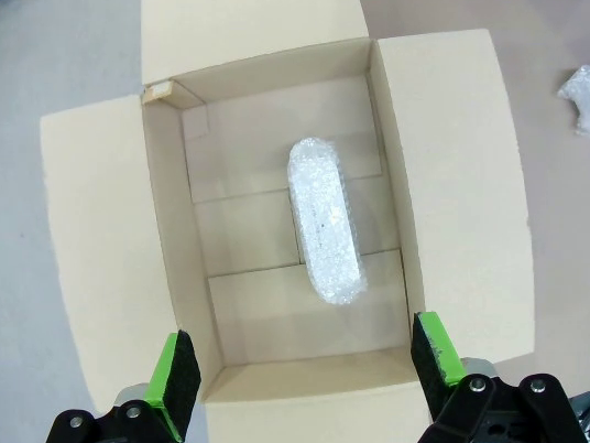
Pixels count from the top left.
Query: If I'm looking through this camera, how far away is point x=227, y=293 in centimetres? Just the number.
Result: 49.2
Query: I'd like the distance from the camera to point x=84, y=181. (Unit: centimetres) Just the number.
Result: 37.7
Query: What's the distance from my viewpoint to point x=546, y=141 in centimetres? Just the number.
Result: 43.7
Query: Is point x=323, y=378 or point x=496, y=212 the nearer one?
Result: point x=496, y=212
